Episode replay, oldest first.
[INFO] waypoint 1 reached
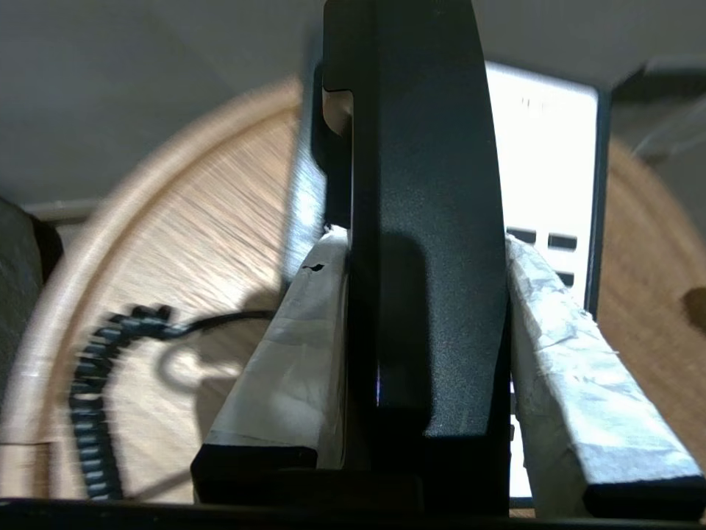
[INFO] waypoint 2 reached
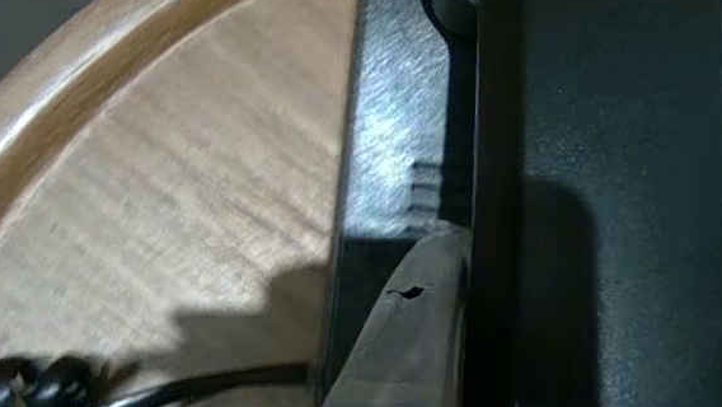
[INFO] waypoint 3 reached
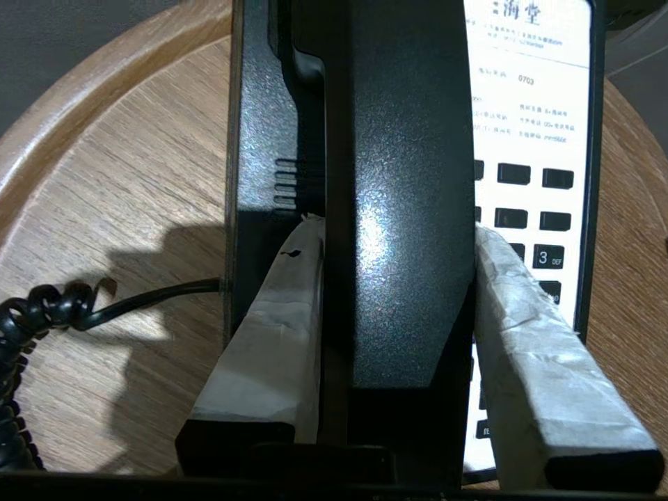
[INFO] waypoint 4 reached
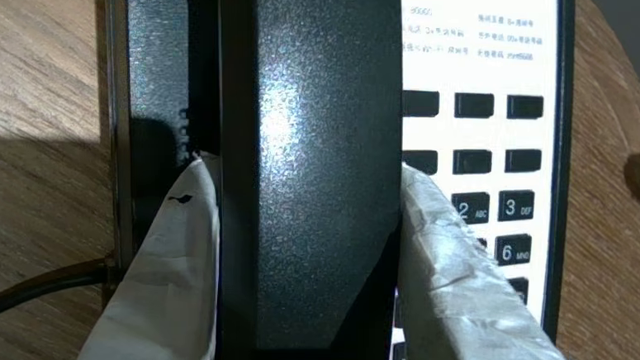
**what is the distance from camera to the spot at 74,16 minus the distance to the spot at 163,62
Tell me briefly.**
It's 4.7 centimetres deeper.

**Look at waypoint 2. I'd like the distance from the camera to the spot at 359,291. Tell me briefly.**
The spot at 359,291 sits about 16.7 centimetres away.

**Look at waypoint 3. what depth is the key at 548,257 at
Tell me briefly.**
About 18.4 centimetres from the camera.

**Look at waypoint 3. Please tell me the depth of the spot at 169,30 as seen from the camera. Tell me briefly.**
19.4 centimetres or so.

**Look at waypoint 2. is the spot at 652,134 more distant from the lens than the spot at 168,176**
No

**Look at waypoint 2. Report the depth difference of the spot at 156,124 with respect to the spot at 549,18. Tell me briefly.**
11.0 centimetres more distance.

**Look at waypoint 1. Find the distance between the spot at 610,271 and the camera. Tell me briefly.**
Around 27.9 centimetres.

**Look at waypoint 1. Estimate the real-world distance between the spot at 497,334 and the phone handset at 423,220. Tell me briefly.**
Best guess: 2.8 centimetres.

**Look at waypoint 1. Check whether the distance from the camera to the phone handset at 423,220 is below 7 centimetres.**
No

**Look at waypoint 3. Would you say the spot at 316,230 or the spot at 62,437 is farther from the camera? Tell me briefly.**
the spot at 62,437

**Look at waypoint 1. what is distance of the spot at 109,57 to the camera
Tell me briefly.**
Depth: 36.1 centimetres.

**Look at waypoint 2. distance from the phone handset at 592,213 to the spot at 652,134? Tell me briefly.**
About 1.3 centimetres.

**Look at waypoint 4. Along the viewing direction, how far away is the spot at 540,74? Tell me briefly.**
That's 15.5 centimetres.

